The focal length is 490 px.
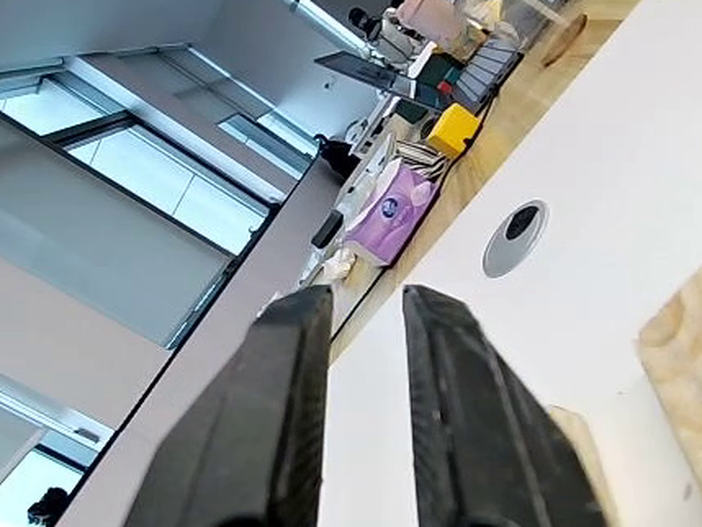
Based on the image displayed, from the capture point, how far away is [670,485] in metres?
0.146

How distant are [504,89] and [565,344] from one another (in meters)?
0.537

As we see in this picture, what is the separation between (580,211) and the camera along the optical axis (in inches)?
11.12

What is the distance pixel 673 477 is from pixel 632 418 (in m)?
0.027

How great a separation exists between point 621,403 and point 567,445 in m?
0.141

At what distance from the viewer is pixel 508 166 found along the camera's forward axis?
42.5 cm

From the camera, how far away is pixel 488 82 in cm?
71.8

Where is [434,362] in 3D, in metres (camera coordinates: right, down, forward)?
(0.012, 0.014, 0.071)

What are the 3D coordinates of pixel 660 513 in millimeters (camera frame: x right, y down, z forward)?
(89, 72, 144)

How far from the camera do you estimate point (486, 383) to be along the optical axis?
0.067m

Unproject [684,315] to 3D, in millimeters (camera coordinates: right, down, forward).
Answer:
(102, 16, 152)

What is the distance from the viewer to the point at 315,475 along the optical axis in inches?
2.71

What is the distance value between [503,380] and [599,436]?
13.8cm

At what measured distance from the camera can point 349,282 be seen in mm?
801

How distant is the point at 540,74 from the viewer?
0.564m

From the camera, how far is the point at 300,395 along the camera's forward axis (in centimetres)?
6.5
